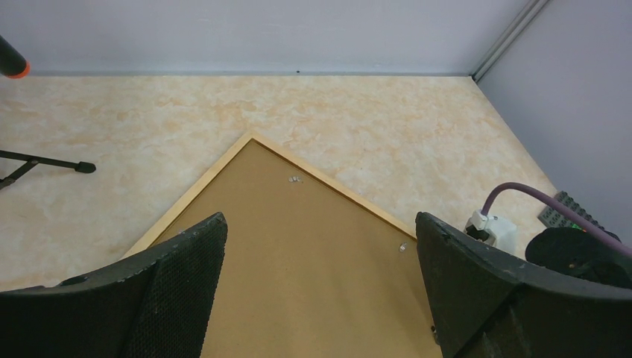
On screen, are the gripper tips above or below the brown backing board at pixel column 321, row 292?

Above.

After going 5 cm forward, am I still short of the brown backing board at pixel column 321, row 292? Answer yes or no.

Yes.

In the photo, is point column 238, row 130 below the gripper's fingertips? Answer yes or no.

No.

